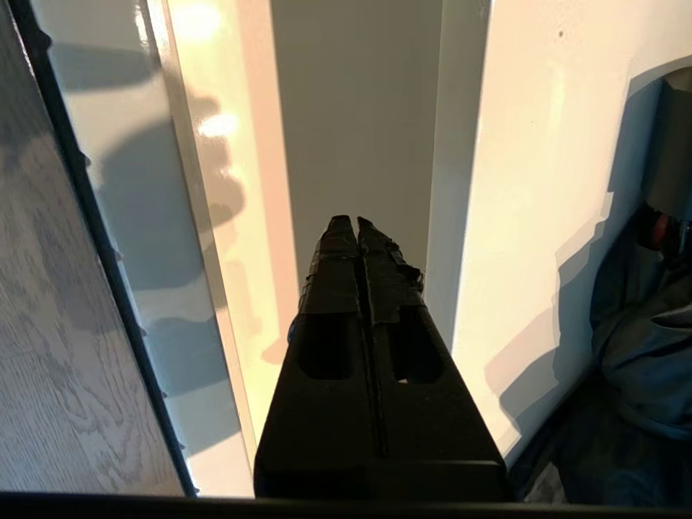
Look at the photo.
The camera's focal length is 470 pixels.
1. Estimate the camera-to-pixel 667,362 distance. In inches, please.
around 6.2 inches
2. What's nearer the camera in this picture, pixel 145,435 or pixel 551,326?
pixel 551,326
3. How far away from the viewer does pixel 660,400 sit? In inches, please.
around 6.7 inches
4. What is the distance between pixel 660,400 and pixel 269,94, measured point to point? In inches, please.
around 7.9 inches
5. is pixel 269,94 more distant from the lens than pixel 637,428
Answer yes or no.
yes
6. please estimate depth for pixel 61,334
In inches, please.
around 20.6 inches
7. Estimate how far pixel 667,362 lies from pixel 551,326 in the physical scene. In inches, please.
around 1.6 inches
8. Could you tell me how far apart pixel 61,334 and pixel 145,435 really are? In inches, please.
around 8.4 inches
